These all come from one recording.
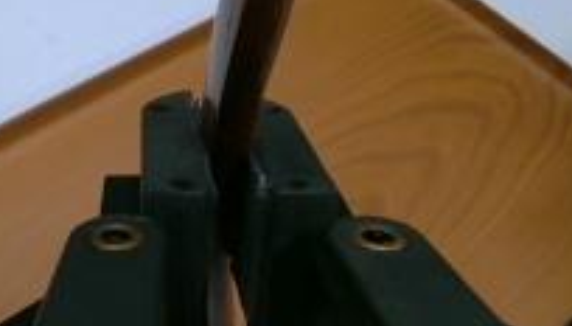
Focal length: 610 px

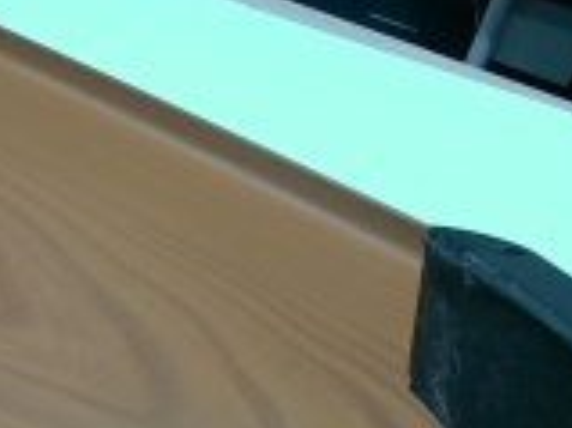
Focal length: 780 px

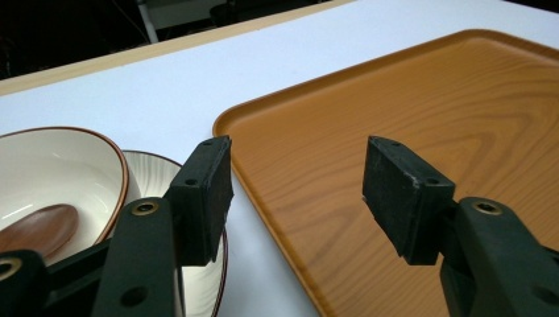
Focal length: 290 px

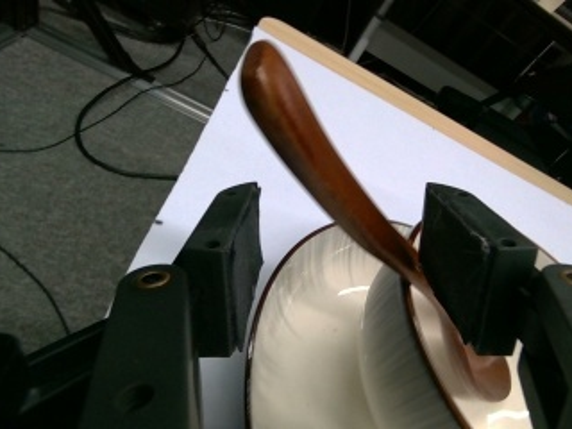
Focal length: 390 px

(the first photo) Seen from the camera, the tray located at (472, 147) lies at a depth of 37.1 centimetres.
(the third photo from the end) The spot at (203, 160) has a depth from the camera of 33.0 centimetres.
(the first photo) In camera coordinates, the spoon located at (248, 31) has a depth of 7.9 centimetres.
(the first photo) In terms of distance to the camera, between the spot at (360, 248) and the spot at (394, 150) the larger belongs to the spot at (394, 150).
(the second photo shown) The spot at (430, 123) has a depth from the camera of 42.2 centimetres.
